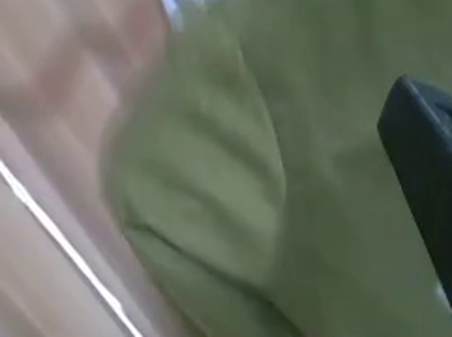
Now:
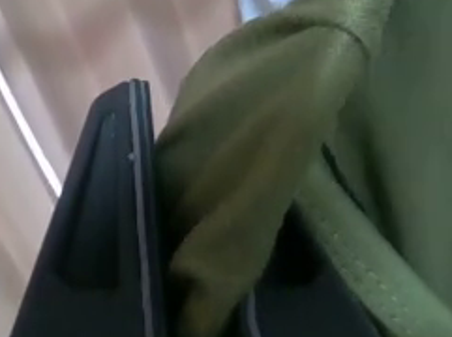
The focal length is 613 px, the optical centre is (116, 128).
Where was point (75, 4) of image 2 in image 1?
[32, 54]
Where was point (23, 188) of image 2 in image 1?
[22, 239]
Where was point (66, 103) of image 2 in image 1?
[45, 151]
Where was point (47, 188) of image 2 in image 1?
[45, 234]
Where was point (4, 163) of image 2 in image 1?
[0, 219]
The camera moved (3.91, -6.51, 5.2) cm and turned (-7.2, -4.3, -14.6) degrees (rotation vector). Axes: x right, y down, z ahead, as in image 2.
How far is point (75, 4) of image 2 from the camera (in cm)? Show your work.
In image 1: (32, 54)
Lens distortion: small
With the camera's turn undone = (32, 54) rotated by (7.2, 4.3, 14.6) degrees = (108, -38)
Disparity in y = -38 - 4 = -42 px
Pixels from centre = -38 - 128 = -166 px
Depth = (focal length · move down - pixels from centre · move ahead) / disparity = (613 · (-6.51) - (-166) · 5.2) / (-42) = (-3990.63 - (-863.2)) / (-42) = -3127.43 / (-42) = 74.5 cm
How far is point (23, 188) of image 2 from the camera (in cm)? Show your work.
In image 1: (22, 239)
Lens distortion: small
With the camera's turn undone = (22, 239) rotated by (7.2, 4.3, 14.6) degrees = (54, 140)
Disparity in y = 140 - 188 = -48 px
Pixels from centre = 140 - 128 = 12 px
Depth = (focal length · move down - pixels from centre · move ahead) / disparity = (613 · (-6.51) - 12 · 5.2) / (-48) = (-3990.63 - 62.4) / (-48) = -4053.03 / (-48) = 84.4 cm
